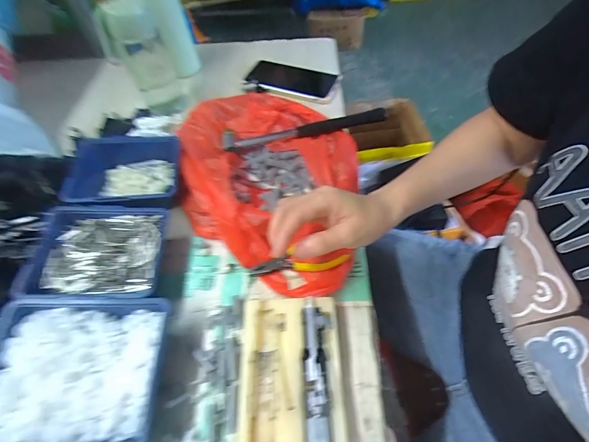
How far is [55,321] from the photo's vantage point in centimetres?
27.8

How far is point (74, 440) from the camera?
0.776 feet

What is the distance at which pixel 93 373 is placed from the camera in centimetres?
26.9

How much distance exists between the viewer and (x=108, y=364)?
280mm

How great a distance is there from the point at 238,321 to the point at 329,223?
13.8cm

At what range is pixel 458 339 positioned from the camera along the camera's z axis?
1.262 ft

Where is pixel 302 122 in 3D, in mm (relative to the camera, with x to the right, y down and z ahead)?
(11, -146, 466)

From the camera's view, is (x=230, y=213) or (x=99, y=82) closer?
(x=230, y=213)

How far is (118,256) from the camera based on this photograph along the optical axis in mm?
336

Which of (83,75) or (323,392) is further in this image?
(83,75)

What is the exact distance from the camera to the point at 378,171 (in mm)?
806

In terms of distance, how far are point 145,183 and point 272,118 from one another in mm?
198

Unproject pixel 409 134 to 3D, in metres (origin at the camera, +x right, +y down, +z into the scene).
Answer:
(0.369, -0.279, 1.007)

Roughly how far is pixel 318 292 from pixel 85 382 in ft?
0.711

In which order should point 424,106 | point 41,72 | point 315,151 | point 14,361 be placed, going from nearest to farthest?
point 14,361
point 315,151
point 41,72
point 424,106

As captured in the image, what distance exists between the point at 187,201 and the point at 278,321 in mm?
191

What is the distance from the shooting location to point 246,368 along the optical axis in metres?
0.287

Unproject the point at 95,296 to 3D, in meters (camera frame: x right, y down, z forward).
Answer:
(-0.192, 0.073, 0.301)

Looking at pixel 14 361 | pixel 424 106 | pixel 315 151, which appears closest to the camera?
pixel 14 361

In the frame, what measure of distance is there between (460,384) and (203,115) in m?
0.495

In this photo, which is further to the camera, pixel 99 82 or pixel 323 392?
pixel 99 82

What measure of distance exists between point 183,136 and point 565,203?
0.429 meters

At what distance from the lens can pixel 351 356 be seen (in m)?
0.306
